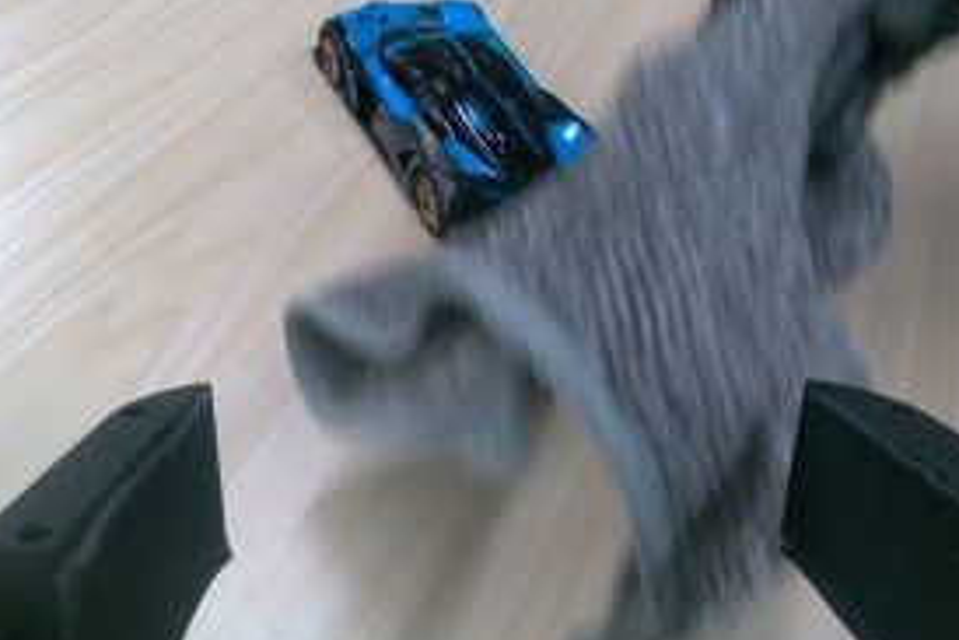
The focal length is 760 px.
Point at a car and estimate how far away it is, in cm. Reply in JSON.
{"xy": [463, 124], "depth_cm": 25.7}
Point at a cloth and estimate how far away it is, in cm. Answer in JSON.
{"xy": [694, 340], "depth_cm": 13.6}
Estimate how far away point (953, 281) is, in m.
0.282
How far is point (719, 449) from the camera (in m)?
0.136
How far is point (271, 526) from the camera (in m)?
0.196
